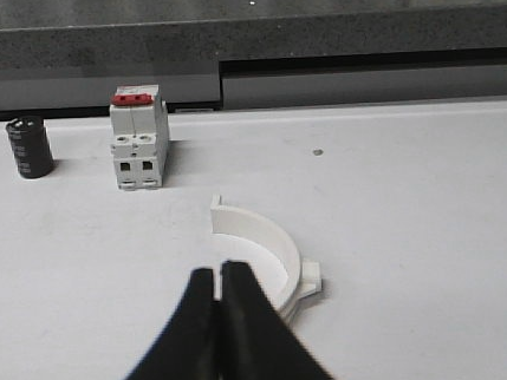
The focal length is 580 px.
Q1. Ignore everything else; how wide is the black cylinder in cm?
A1. About 2.8cm across.

Q2. depth from camera for the black cylinder
Report lengths in cm.
A2. Its depth is about 46.7cm.

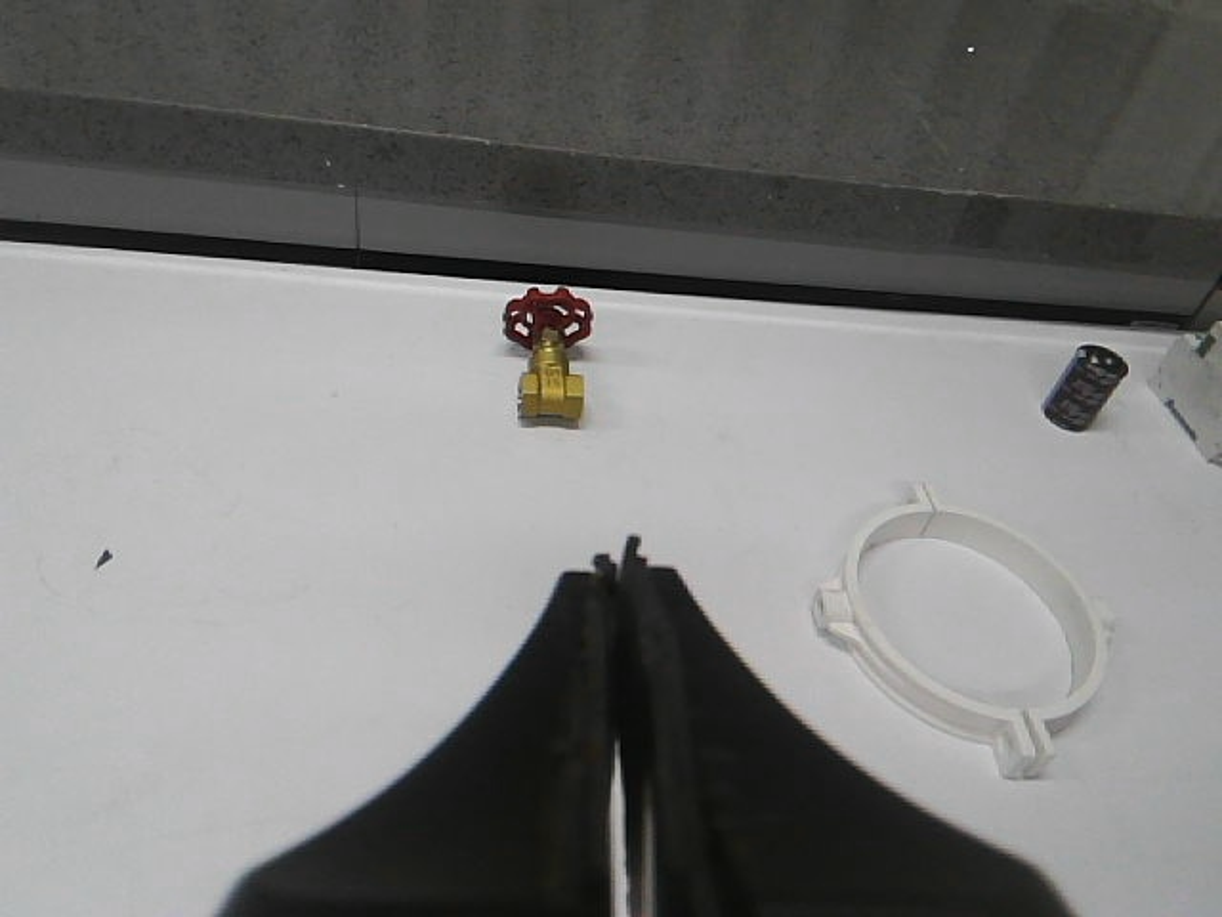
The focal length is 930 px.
Q3. depth from camera for the black cylinder
Report lengths in cm.
A3. Its depth is about 55.5cm.

